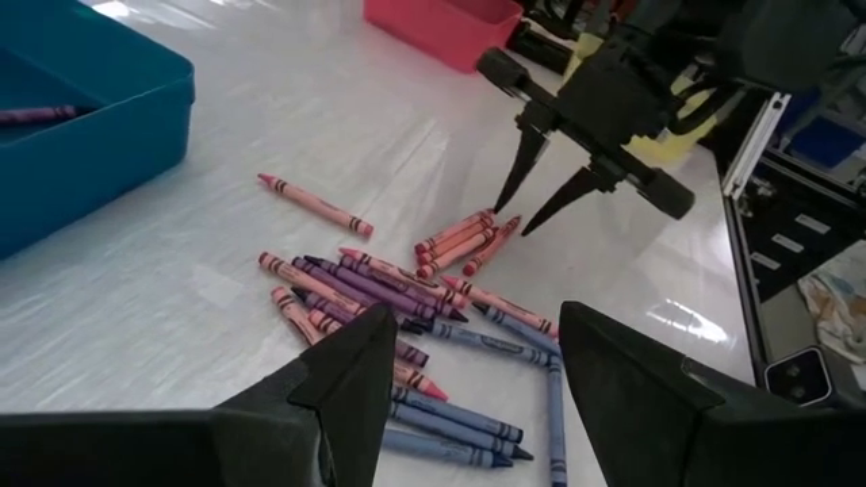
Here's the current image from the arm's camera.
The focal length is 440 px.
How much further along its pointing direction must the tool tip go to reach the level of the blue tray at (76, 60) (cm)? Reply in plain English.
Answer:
About 23.9 cm, forward only.
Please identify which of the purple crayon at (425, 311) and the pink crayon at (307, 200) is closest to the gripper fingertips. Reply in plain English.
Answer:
The purple crayon is nearest.
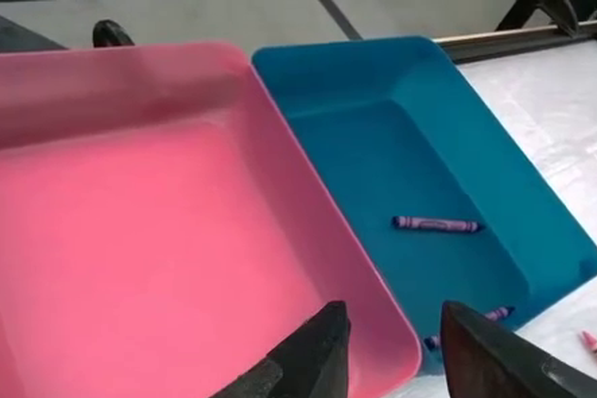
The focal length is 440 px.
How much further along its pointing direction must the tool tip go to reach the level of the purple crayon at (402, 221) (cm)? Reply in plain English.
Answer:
About 25.0 cm, forward only.
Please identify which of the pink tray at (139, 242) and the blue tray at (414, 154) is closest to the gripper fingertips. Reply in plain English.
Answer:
The pink tray is nearest.
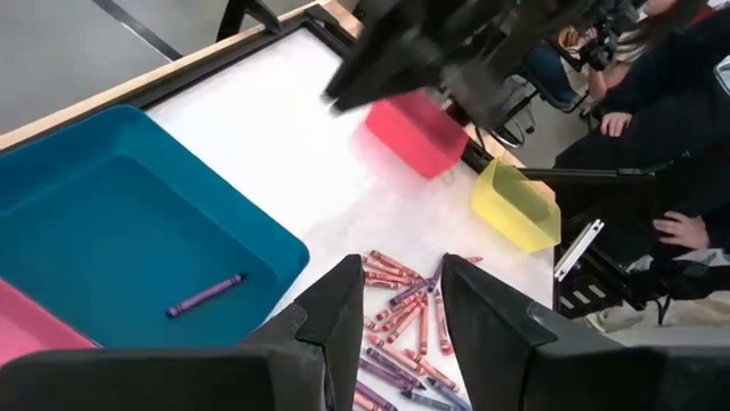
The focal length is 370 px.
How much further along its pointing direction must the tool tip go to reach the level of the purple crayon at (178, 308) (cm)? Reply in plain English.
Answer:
About 21.7 cm, forward only.
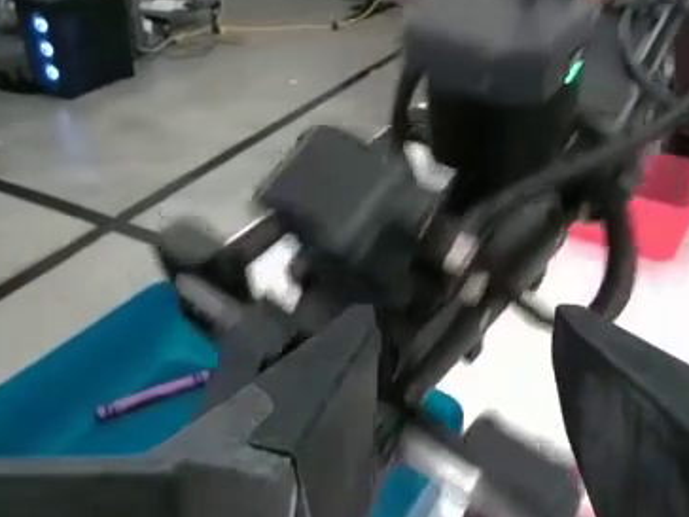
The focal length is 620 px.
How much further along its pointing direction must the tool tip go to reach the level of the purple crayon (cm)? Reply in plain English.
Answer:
About 28.8 cm, forward only.
